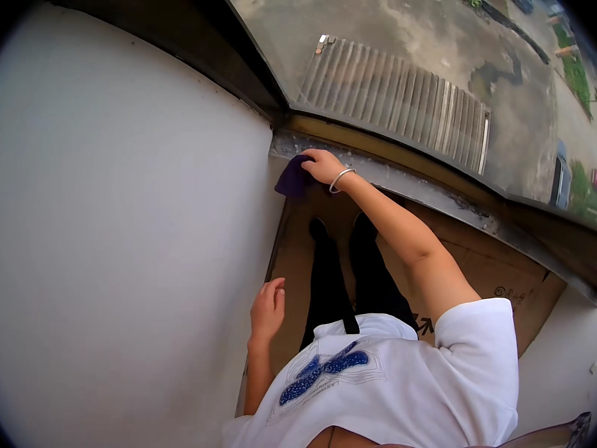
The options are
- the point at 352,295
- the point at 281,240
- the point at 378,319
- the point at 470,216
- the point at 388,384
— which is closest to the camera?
the point at 388,384

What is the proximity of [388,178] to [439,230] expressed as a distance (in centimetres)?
92.0

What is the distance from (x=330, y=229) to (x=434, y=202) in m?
0.78

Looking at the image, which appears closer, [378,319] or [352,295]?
[378,319]

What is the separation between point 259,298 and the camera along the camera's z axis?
0.47 m

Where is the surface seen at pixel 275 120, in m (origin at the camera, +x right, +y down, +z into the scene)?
(-0.053, -0.240, 0.495)

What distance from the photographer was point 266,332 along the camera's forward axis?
41.7 centimetres

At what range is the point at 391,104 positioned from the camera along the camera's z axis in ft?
13.11

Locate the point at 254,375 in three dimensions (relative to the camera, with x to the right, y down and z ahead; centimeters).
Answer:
(-8.6, 29.6, 37.6)

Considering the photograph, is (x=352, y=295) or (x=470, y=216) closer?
(x=470, y=216)

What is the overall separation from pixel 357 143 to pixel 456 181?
30.2 cm

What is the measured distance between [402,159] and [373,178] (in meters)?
0.10

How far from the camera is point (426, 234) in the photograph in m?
0.33

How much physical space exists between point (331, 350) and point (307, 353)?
45mm

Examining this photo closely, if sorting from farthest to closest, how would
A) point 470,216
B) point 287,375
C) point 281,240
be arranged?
point 281,240
point 470,216
point 287,375

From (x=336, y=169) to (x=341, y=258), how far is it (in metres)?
0.84

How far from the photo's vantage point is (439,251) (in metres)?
0.31

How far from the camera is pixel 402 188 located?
0.56m

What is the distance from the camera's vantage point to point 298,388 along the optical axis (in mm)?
265

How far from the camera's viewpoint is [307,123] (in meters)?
0.54

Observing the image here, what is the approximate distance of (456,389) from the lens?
0.13 meters

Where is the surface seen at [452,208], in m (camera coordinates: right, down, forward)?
(0.444, -0.053, 0.557)

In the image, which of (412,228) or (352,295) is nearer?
(412,228)
